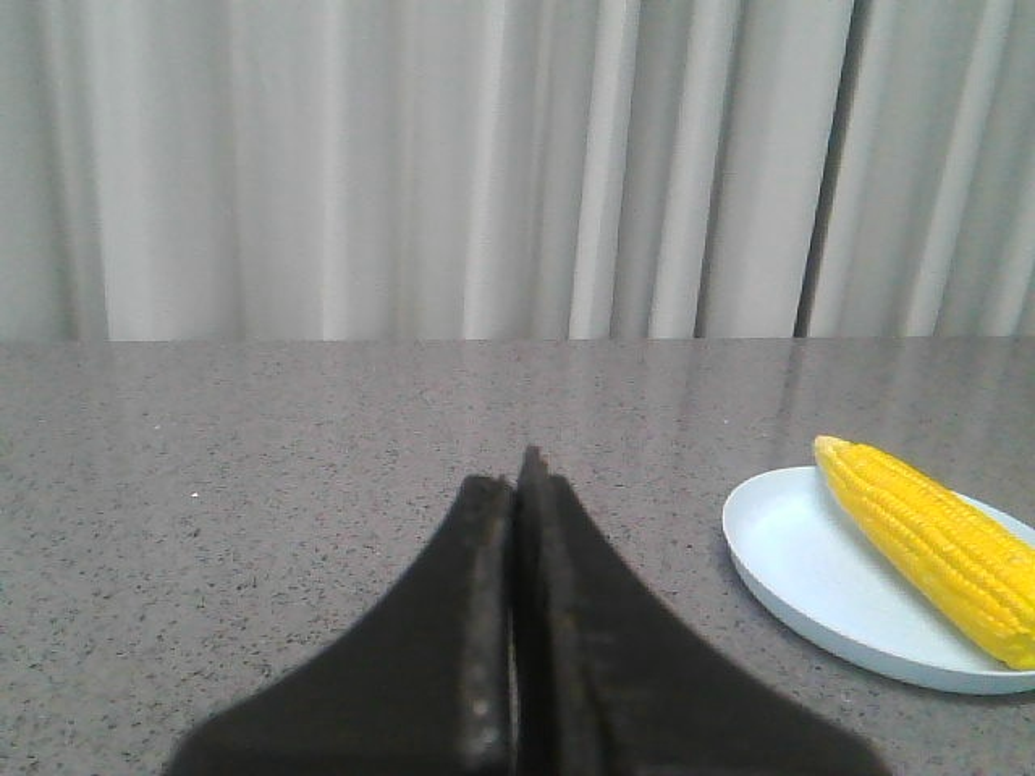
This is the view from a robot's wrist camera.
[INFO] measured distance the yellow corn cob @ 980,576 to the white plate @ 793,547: 3.9 in
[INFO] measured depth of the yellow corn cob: 14.5 in
